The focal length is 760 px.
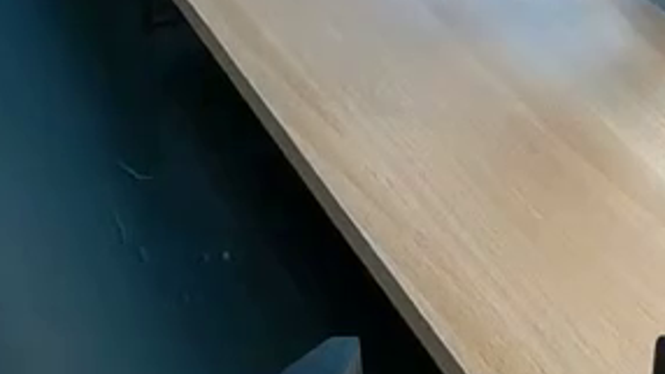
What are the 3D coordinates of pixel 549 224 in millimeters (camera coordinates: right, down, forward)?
(71, 12, 239)

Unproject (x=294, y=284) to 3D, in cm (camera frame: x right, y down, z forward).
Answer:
(-1.3, 3.5, 27.4)

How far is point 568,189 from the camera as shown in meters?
0.25

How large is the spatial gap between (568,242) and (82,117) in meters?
0.21

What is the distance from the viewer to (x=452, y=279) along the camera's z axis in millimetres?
222

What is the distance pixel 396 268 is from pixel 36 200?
149 millimetres

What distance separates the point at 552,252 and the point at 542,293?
0.057ft

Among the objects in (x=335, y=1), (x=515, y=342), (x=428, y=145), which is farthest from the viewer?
(x=335, y=1)

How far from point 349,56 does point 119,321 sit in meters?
0.13

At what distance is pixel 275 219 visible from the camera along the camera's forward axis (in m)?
0.30

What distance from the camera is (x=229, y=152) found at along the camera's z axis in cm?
32.2

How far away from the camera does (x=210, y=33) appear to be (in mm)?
303

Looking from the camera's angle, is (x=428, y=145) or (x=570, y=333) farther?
(x=428, y=145)

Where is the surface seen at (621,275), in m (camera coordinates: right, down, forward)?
(0.091, 0.027, 0.225)

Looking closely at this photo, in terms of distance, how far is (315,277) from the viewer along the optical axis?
0.28m

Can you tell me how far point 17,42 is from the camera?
1.208ft

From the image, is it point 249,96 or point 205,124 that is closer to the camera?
point 249,96

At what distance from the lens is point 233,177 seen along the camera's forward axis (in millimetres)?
312

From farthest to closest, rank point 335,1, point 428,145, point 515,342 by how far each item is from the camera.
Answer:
point 335,1
point 428,145
point 515,342

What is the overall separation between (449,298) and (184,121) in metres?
0.16

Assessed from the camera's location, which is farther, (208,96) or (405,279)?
(208,96)

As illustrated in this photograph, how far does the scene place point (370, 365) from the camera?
251 mm

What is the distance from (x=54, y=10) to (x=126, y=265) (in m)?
0.17
